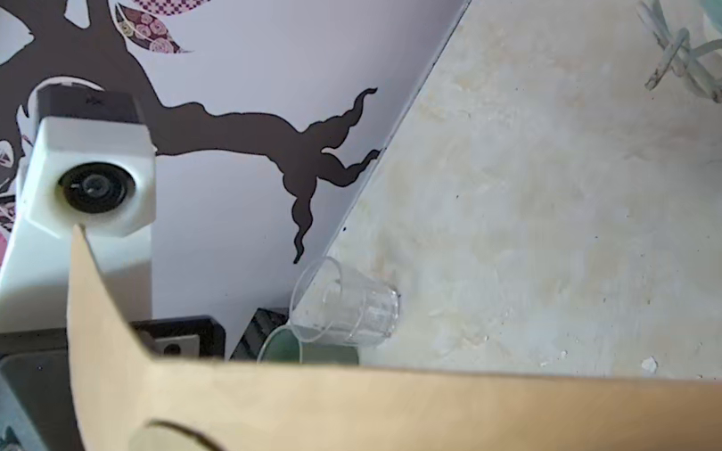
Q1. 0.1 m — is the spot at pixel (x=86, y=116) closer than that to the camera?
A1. no

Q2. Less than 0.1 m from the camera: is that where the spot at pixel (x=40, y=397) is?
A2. no

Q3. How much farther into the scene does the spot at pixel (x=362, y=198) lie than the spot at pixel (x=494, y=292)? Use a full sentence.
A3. The range offset of the spot at pixel (x=362, y=198) beyond the spot at pixel (x=494, y=292) is 0.215 m.

